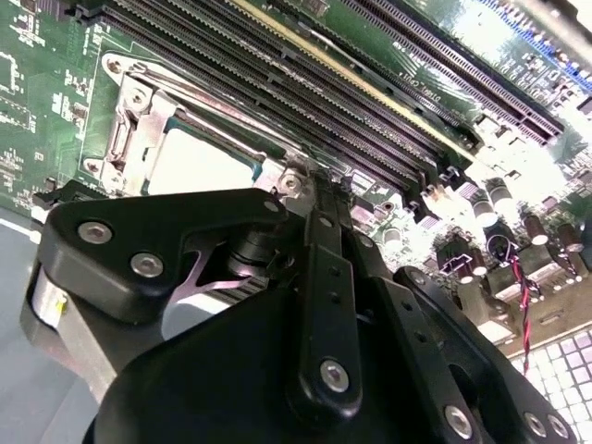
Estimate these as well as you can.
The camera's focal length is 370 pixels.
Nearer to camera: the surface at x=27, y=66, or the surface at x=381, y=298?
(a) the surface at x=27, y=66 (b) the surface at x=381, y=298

b

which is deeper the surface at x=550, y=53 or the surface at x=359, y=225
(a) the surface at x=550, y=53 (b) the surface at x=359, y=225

b

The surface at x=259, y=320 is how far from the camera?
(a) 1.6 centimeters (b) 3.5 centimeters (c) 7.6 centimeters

c

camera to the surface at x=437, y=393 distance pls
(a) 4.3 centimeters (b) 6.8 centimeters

b

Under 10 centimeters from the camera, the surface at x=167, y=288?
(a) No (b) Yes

b

